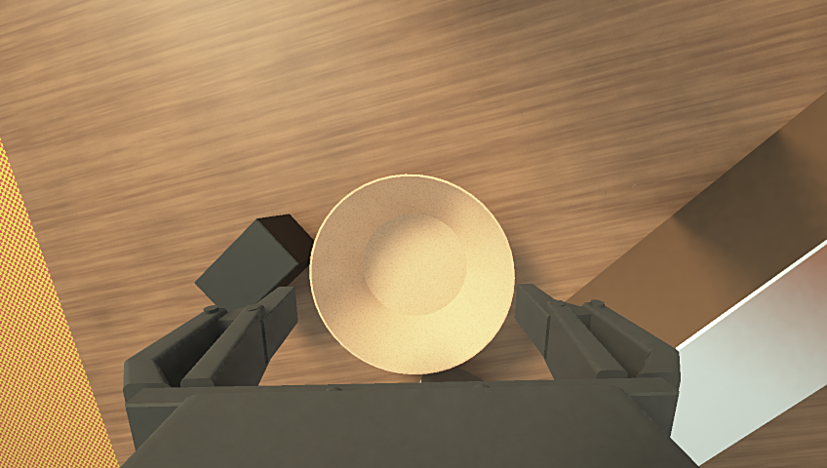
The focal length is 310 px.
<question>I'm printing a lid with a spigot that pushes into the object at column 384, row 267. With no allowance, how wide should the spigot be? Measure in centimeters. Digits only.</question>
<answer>13.0</answer>
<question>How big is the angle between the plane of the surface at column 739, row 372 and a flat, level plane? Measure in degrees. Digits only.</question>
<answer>0</answer>
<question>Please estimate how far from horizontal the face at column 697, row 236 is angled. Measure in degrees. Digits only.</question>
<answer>90</answer>
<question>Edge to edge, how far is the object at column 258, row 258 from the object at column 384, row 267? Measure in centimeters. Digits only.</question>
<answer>0.5</answer>
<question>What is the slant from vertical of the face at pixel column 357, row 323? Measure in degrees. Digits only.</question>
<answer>37</answer>
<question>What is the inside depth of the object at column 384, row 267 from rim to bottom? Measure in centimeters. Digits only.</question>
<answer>3.5</answer>
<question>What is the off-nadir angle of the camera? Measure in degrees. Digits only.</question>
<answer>10</answer>
